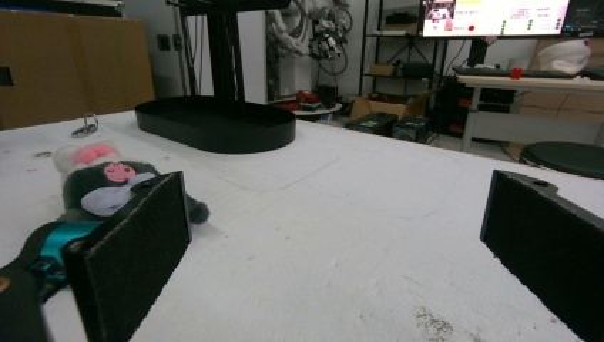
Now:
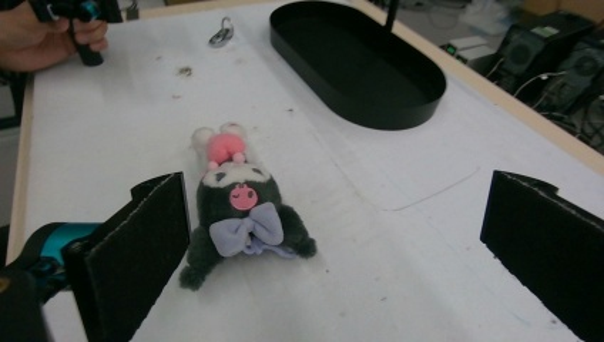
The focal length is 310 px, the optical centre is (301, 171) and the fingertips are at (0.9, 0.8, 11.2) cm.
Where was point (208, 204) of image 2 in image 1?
[78, 184]
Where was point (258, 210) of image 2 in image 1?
[137, 177]
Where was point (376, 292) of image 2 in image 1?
[279, 236]
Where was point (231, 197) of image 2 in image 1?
[105, 172]
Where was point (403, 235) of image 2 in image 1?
[292, 200]
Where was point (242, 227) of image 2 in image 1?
[121, 190]
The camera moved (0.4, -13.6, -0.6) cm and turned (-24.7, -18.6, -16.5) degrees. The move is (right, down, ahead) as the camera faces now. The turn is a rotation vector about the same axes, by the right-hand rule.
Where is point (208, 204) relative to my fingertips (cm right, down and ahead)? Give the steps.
Match in image 1: (78, 184)
Lens distortion: small
Corrected for the turn = (78, 184) rotated by (24.7, 18.6, 16.5) degrees = (214, 4)
Disparity in y = 4 - 204 = -200 px
Pixels from centre = 4 - 171 = -167 px
Depth = (focal length * move down - pixels from centre * move ahead) / disparity = (310 * (-13.6) - (-167) * (-0.6)) / (-200) = (-4216 - 100.2) / (-200) = -4316.2 / (-200) = 21.6 cm
Right of the camera = (x - centre x) * depth / focal length = (208 - 301) * 21.6 / 310 = -6.5 cm
Down from the camera = (y - centre y) * depth / focal length = (204 - 171) * 21.6 / 310 = 2.3 cm
Offset = (right, down, depth) - fingertips = (-6.5, 2.3, 21.6) - (0.9, 0.8, 11.2) = (-7.4, 1.5, 10.4) cm
Between the fingers? no
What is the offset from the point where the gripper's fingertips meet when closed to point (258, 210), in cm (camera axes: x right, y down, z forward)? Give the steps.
Match in image 1: (137, 177)
Lens distortion: small
Corrected for the turn = (137, 177) rotated by (24.7, 18.6, 16.5) degrees = (264, 9)
Disparity in y = 9 - 210 = -201 px
Pixels from centre = 9 - 171 = -162 px
Depth = (focal length * move down - pixels from centre * move ahead) / disparity = (310 * (-13.6) - (-162) * (-0.6)) / (-201) = (-4216 - 97.2) / (-201) = -4313.2 / (-201) = 21.5 cm
Right of the camera = (x - centre x) * depth / focal length = (258 - 301) * 21.5 / 310 = -3.0 cm
Down from the camera = (y - centre y) * depth / focal length = (210 - 171) * 21.5 / 310 = 2.7 cm
Offset = (right, down, depth) - fingertips = (-3.0, 2.7, 21.5) - (0.9, 0.8, 11.2) = (-3.9, 1.9, 10.3) cm
Between the fingers? no
